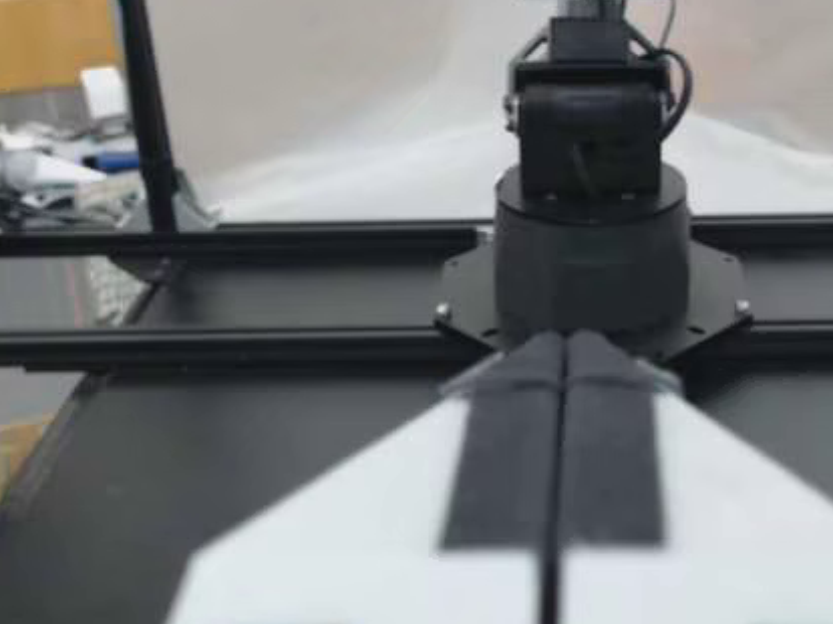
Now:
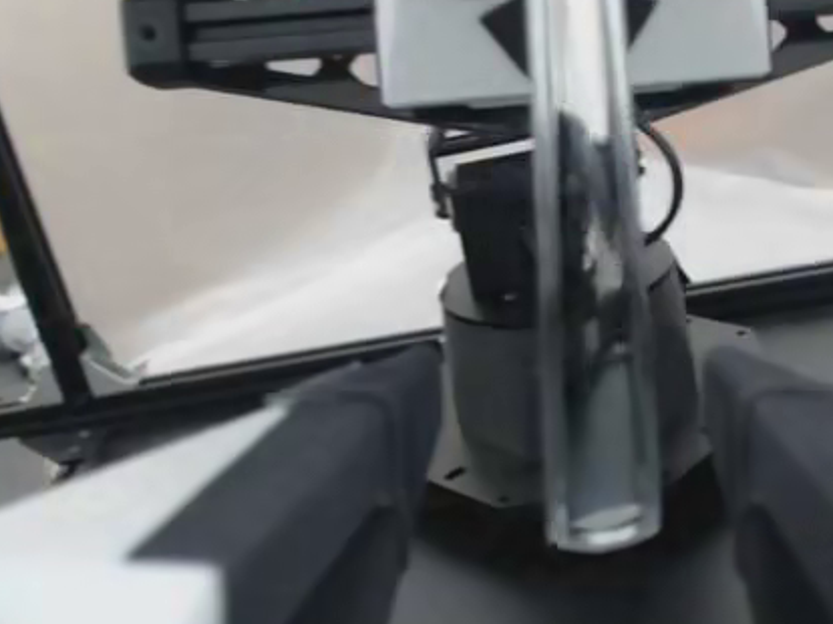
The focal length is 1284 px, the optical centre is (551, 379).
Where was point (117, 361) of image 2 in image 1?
[200, 204]
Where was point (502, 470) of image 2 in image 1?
[527, 334]
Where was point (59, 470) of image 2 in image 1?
[143, 287]
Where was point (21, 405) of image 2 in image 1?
[115, 230]
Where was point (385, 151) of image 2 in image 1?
[451, 62]
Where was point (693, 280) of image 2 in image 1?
[697, 212]
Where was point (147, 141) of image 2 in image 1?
[256, 22]
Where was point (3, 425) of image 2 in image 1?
[97, 244]
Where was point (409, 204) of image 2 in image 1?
[461, 109]
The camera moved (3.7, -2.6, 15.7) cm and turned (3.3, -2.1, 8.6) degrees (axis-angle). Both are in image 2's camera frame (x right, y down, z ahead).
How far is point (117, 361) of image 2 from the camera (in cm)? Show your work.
Same point in image 1: (200, 204)
Lens distortion: small
With the camera's turn undone = (200, 204) rotated by (-3.3, 2.1, -8.6) degrees = (235, 330)
Disparity in x = 235 - 117 = 118 px
Pixels from centre = 235 - 551 = -316 px
Depth = (focal length · move right - pixels from centre · move ahead) / disparity = (1284 · 3.7 - (-316) · 15.7) / 118 = (4750.8 - (-4961.2)) / 118 = 9712 / 118 = 82.3 cm
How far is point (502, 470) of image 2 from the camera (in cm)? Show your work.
Same point in image 1: (527, 334)
Lens distortion: small
With the camera's turn undone = (527, 334) rotated by (-3.3, 2.1, -8.6) degrees = (573, 408)
Disparity in x = 573 - 502 = 71 px
Pixels from centre = 573 - 551 = 22 px
Depth = (focal length · move right - pixels from centre · move ahead) / disparity = (1284 · 3.7 - 22 · 15.7) / 71 = (4750.8 - 345.4) / 71 = 4405.4 / 71 = 62.0 cm
